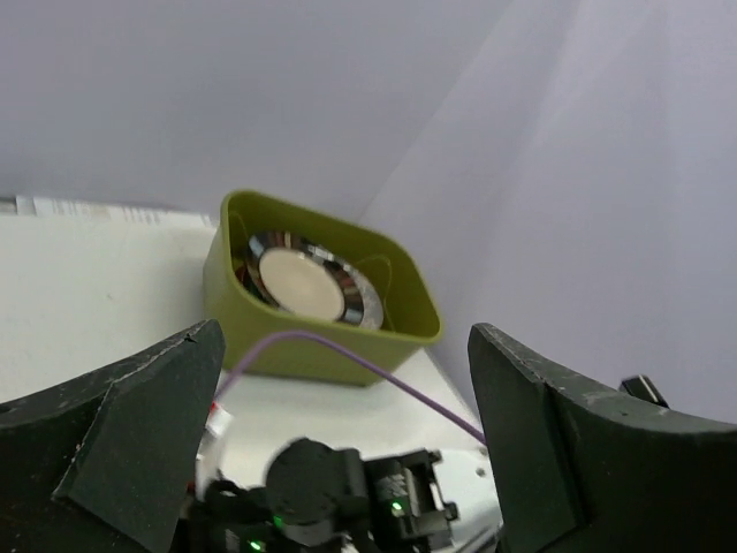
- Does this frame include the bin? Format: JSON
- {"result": true}
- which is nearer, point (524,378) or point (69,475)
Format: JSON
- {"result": "point (69,475)"}
